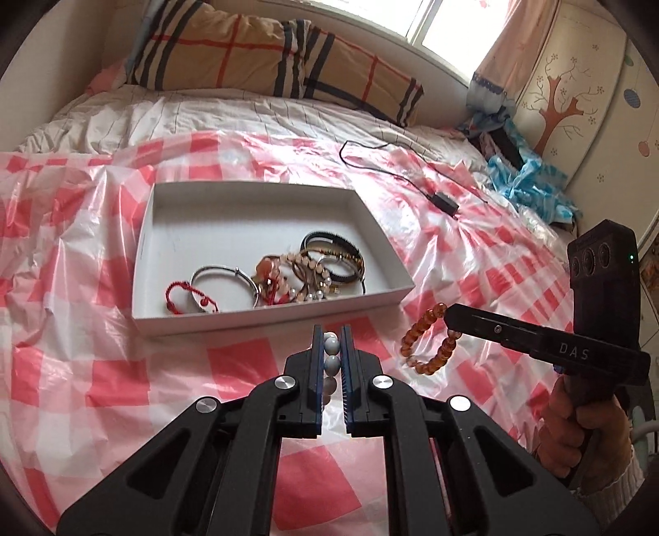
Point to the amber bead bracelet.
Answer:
(428, 342)

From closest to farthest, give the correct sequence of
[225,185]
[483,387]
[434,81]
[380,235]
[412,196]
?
[483,387]
[225,185]
[380,235]
[412,196]
[434,81]

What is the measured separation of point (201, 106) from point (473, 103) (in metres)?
1.38

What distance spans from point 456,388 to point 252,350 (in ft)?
0.67

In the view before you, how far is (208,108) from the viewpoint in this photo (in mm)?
555

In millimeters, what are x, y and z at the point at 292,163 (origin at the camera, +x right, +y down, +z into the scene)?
(-68, -199, 454)

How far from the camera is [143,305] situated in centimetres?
18.6

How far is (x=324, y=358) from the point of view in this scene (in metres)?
0.10

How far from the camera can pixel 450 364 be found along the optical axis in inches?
9.45

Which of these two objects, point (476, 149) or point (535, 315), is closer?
point (535, 315)

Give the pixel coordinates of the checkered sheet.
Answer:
[103,371]

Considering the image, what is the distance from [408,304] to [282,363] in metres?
0.17

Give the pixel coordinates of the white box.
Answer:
(268,320)

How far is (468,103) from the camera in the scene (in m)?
1.07

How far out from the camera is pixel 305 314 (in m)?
0.23

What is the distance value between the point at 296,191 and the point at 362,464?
12.92 inches

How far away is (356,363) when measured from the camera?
0.09 meters

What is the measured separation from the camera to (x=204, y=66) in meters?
0.56

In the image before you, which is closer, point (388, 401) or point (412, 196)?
point (388, 401)

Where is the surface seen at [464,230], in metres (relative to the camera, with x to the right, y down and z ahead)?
(0.288, -0.080, 0.476)
